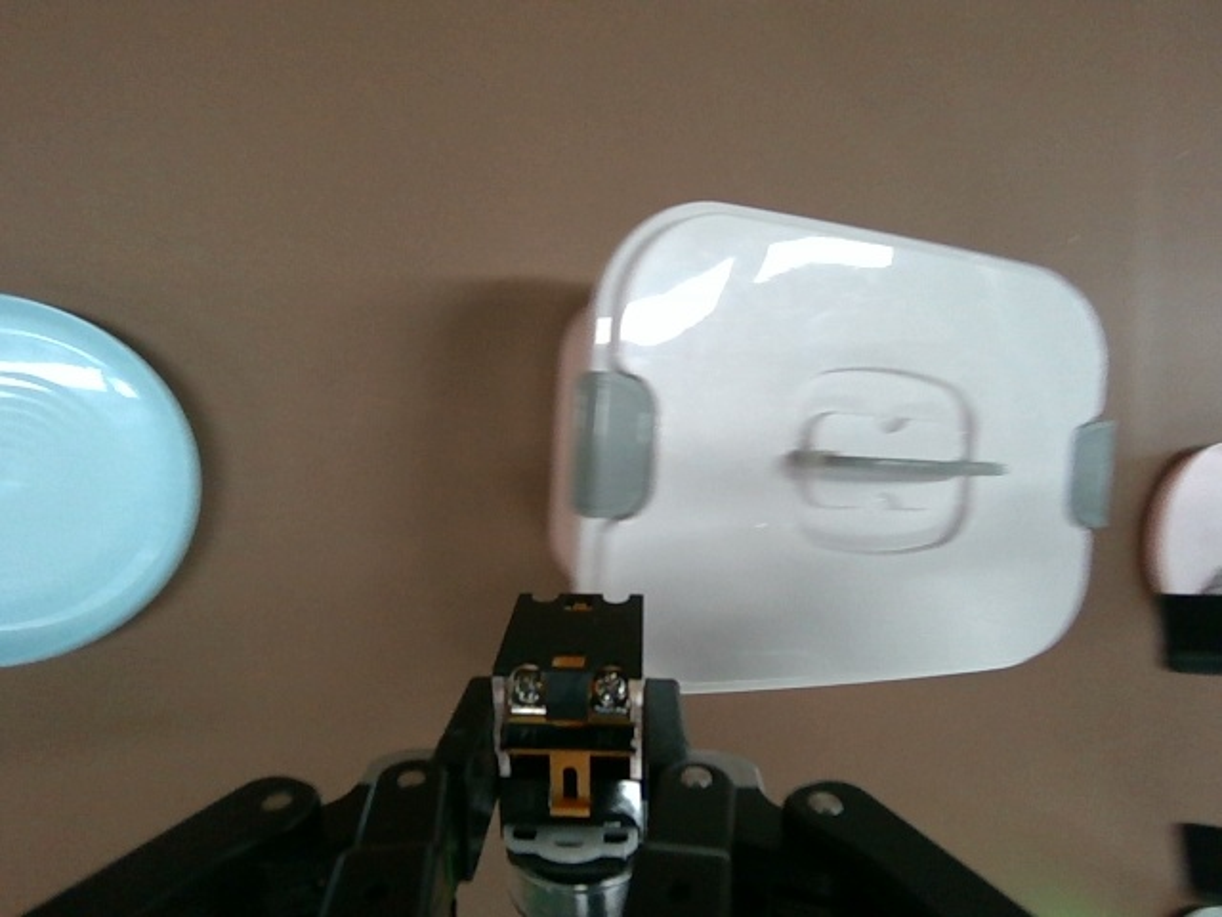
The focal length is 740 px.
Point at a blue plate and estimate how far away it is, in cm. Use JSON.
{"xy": [100, 457], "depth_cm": 38.5}
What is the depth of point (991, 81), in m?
0.596
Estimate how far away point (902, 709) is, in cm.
60.2
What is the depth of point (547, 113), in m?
0.467
